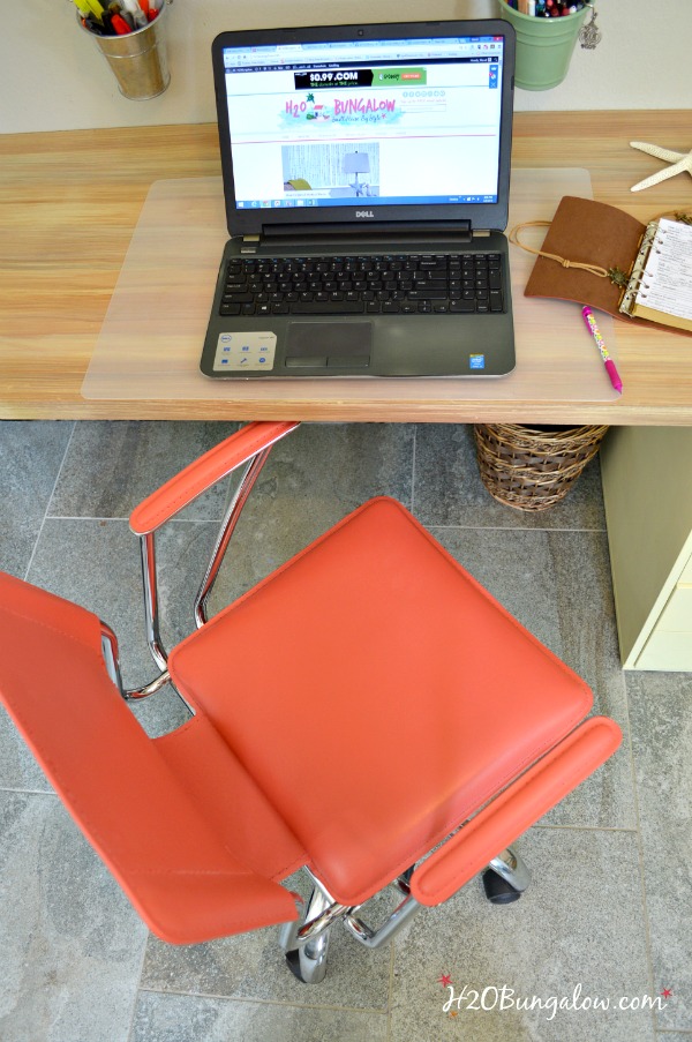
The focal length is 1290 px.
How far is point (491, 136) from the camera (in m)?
1.707
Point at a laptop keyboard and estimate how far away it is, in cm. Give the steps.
Position in the image: (365, 285)
Edge pixels: (224, 287), (501, 283)
Apparent size = sqrt((501 - 224)^2 + (287 - 283)^2) = 277 px
True size: about 36.9 cm
Distance = focal length * true size / apparent size = 1290 * 36.9 / 277 = 171.8 cm
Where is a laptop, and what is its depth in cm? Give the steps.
Position in the image: (363, 203)
Edge pixels: (346, 376), (384, 27)
Apparent size = sqrt((384 - 346)^2 + (376 - 27)^2) = 351 px
True size: about 46.6 cm
Distance = focal length * true size / apparent size = 1290 * 46.6 / 351 = 171.3 cm
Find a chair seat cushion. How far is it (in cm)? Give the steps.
Position in the image: (376, 696)
Edge pixels: (207, 627), (532, 762)
Apparent size = sqrt((532 - 207)^2 + (762 - 627)^2) = 352 px
True size: about 44.7 cm
Distance = focal length * true size / apparent size = 1290 * 44.7 / 352 = 163.8 cm
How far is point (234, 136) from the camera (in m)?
1.741
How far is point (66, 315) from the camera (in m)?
1.767
